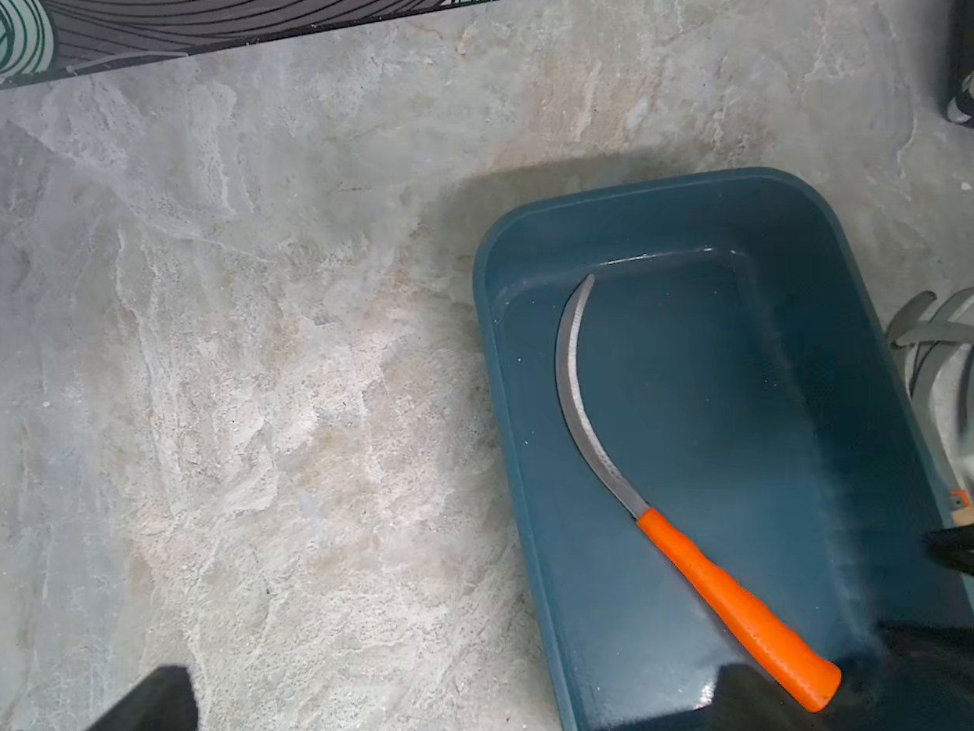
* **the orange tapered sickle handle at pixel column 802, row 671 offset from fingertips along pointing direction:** 151 millimeters
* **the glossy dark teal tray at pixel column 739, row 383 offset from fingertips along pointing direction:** 276 millimeters
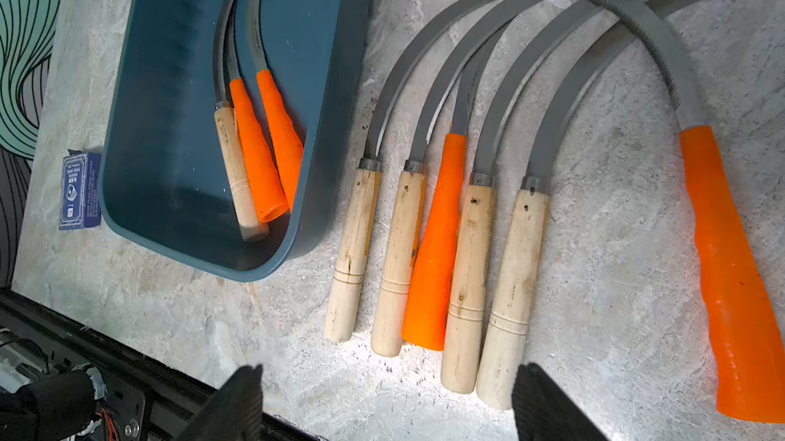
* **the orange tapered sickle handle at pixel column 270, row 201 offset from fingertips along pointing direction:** 210 millimeters
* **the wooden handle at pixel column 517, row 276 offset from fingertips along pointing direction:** 117 millimeters
